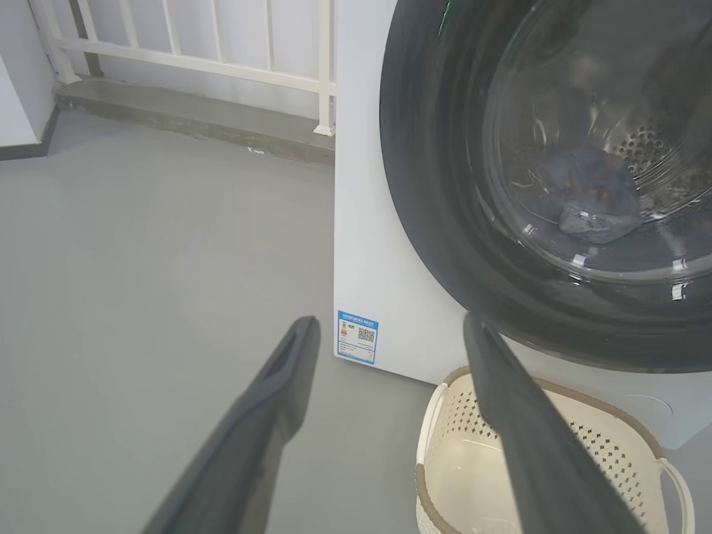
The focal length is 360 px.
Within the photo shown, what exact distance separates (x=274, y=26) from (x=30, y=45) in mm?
868

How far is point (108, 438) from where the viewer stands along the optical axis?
0.56 meters

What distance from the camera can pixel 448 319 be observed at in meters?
0.51

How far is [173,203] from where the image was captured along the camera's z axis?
1126mm

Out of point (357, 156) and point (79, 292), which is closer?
point (357, 156)

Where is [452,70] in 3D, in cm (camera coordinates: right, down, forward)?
(8.8, -17.9, 32.6)

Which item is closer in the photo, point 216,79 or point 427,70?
point 427,70

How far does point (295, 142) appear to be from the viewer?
4.359ft

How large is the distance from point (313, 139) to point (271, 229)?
46.2 centimetres

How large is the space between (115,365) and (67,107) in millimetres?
1438

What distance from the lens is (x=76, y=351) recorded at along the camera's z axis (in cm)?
69.1

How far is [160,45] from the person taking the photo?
135.5cm

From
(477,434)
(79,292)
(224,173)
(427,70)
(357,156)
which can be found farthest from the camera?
(224,173)

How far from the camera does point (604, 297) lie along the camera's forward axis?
387mm

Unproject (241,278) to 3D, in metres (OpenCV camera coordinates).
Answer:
(-0.258, 0.028, 0.866)

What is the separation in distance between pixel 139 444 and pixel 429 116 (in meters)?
0.60

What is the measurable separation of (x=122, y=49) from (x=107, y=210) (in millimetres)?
716

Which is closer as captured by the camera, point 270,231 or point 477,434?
point 477,434

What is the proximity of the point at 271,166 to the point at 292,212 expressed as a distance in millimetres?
327

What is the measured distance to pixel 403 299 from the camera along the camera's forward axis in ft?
1.69

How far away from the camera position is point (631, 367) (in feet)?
1.27

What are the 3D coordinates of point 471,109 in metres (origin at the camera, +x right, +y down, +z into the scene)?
(0.116, -0.157, 0.353)

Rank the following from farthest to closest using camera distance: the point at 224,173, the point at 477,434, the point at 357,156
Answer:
the point at 224,173
the point at 477,434
the point at 357,156
